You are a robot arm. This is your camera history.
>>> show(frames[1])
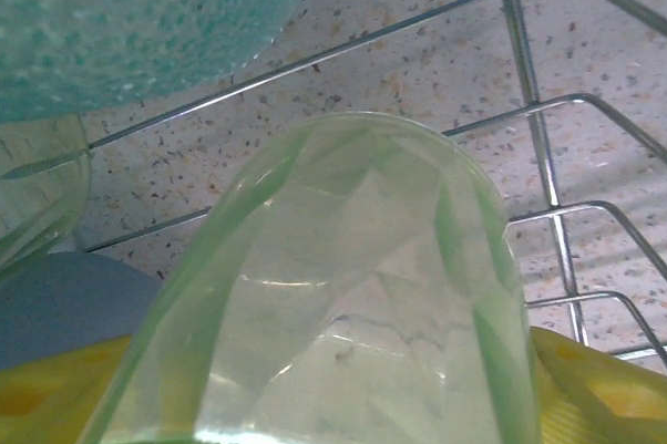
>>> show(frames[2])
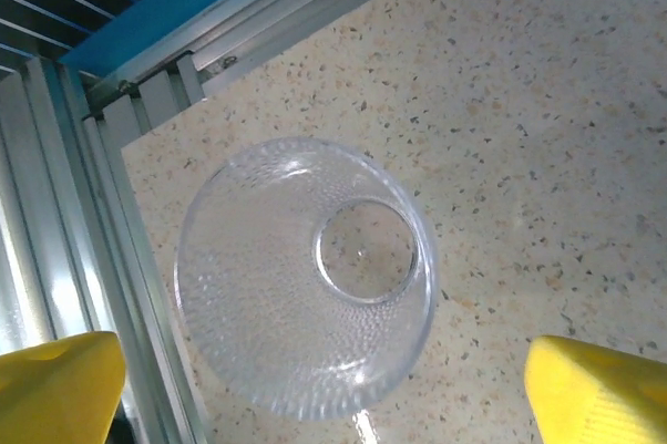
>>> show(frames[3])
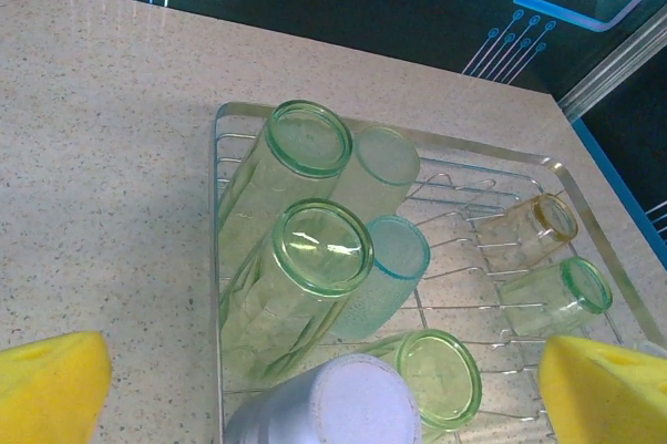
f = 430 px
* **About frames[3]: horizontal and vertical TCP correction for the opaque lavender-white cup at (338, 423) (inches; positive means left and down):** 0, 4
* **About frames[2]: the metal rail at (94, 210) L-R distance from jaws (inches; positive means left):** 5
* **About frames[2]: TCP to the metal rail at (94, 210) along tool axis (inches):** 6
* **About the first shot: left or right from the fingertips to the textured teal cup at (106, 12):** left
